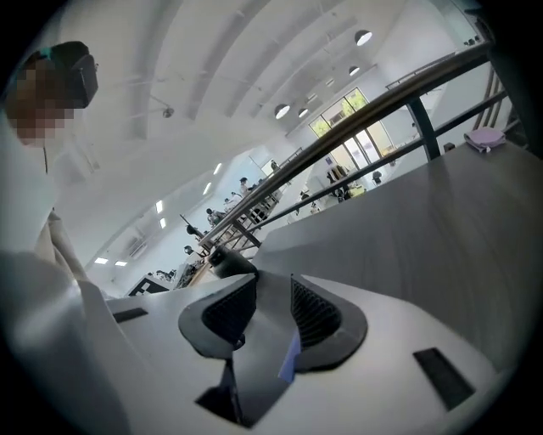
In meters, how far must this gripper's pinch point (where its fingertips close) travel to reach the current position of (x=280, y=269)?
0.403

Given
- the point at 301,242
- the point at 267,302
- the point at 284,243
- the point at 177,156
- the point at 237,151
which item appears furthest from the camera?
the point at 237,151

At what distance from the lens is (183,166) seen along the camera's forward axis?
8.251 feet

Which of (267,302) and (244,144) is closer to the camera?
(267,302)

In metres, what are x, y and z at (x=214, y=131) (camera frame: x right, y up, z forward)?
(-1.742, 2.490, 3.294)

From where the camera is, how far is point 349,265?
0.283 m

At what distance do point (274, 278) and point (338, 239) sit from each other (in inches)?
10.64

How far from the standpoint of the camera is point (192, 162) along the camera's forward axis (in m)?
2.675

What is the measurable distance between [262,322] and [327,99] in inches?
300.04

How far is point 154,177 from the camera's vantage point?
6.594 feet

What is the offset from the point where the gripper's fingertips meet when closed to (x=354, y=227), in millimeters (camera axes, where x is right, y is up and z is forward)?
(269, 10, 260)

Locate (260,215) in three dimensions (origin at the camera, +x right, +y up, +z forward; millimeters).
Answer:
(-366, -50, 3918)

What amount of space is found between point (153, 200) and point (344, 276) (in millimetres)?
2984

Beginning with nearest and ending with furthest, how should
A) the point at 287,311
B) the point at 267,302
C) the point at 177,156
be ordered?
the point at 287,311 < the point at 267,302 < the point at 177,156

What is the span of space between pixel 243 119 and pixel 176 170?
3488mm

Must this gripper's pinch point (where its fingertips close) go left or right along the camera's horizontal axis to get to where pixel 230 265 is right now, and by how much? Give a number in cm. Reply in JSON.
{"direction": "left", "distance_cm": 15.4}

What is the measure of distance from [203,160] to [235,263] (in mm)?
3298

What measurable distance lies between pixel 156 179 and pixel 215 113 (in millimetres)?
2826

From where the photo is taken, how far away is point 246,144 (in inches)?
162.43

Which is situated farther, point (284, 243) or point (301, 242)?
point (284, 243)

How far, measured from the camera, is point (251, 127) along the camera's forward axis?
4.508 meters

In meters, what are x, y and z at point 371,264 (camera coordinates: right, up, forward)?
(0.228, -0.117, 0.241)

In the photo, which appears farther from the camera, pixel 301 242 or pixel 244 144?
pixel 244 144

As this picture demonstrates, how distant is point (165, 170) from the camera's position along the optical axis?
2.200m

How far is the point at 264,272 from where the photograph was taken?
0.529 meters

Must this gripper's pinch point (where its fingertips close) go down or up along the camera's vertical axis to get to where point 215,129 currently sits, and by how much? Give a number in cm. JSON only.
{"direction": "up", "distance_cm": 264.7}

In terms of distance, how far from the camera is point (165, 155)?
7.274ft
